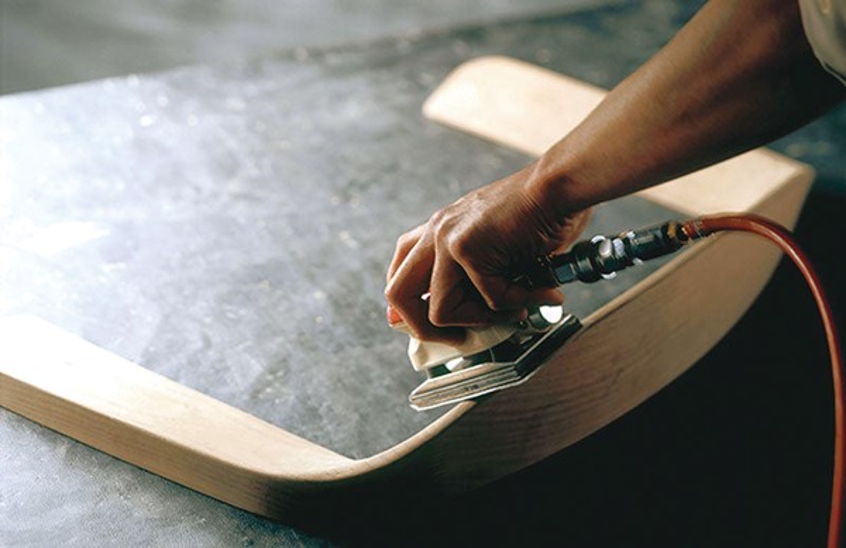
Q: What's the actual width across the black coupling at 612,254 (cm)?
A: 2.3 centimeters
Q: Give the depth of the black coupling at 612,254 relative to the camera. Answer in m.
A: 1.035 meters
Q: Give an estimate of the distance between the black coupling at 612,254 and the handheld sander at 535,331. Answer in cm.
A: 10.8 centimeters
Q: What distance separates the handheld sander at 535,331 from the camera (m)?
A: 1.117 meters
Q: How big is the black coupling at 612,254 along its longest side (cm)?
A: 9.7 centimeters
